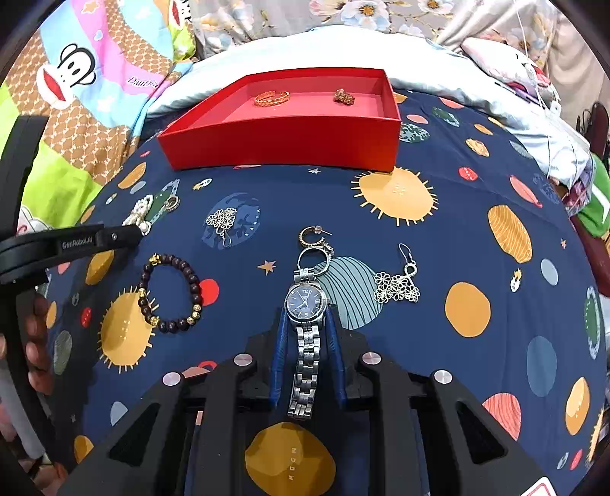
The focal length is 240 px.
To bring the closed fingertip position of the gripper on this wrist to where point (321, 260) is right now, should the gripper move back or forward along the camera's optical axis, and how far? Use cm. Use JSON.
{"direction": "forward", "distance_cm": 1.9}

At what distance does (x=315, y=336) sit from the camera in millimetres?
107

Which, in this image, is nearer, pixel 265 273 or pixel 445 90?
pixel 265 273

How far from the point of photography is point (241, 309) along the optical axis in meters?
0.136

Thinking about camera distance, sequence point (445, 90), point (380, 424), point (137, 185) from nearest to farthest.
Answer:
point (380, 424)
point (137, 185)
point (445, 90)

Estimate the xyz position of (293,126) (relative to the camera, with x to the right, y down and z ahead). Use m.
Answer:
(-0.010, -0.104, 0.168)

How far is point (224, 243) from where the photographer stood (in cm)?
16.5

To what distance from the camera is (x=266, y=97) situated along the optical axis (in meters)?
0.330

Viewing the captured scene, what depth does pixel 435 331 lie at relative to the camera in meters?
0.113

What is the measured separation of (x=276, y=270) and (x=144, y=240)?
0.445 feet

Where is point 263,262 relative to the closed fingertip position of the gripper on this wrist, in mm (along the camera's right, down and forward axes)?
(-29, -33, 23)

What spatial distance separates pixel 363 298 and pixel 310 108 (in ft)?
0.920

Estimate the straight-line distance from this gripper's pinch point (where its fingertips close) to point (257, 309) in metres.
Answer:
0.031

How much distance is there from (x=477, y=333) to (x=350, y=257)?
0.094m

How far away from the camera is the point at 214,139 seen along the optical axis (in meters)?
0.190

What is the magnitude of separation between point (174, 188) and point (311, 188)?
145 mm

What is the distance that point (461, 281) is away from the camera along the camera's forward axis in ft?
0.416

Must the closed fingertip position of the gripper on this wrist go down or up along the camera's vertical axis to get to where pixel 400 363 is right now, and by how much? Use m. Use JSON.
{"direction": "down", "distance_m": 0.019}

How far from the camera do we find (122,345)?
0.125 m

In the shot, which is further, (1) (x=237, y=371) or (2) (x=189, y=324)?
(2) (x=189, y=324)

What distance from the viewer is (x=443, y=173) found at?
0.182 metres

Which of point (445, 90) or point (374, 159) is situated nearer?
point (374, 159)

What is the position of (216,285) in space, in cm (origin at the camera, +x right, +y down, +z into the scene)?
(-5.9, 1.8, 14.7)

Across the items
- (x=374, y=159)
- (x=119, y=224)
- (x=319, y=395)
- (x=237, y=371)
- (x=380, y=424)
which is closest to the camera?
(x=380, y=424)

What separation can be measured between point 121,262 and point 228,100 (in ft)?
0.932

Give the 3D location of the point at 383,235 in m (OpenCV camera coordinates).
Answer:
(0.052, -0.014, 0.152)

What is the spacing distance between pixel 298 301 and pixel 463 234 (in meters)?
0.127
